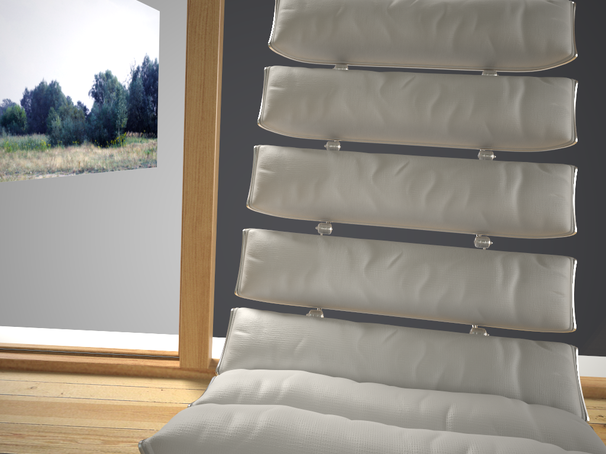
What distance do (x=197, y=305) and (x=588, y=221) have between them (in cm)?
109

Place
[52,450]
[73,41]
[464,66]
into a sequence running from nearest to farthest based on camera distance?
[464,66] < [52,450] < [73,41]

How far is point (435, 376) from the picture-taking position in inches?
31.0

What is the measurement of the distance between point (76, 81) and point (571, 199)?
2292 centimetres

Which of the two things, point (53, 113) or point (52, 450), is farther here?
point (53, 113)

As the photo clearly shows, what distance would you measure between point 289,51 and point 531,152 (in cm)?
76

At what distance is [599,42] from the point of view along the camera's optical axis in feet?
4.48

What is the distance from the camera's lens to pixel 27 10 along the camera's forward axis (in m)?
18.3

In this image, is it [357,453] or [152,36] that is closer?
[357,453]

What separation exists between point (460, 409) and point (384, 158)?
43 cm

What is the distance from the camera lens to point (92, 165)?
889 inches

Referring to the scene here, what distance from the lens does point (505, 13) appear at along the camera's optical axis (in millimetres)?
935

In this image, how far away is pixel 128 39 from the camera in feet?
79.9

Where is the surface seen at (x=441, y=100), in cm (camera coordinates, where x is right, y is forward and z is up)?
(24, 91, 19)

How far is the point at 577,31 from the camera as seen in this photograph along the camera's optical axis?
1.36m

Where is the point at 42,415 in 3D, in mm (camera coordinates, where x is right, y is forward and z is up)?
(-616, 1239, -482)

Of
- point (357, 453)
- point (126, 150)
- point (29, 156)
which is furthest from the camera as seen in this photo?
point (126, 150)

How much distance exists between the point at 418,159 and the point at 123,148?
1006 inches

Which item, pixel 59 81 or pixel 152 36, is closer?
pixel 59 81

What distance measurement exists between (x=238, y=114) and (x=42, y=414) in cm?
87

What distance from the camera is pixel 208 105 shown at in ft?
4.43

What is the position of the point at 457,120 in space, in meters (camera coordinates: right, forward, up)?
(0.27, 0.91, 0.16)

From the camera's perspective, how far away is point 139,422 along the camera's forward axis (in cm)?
123
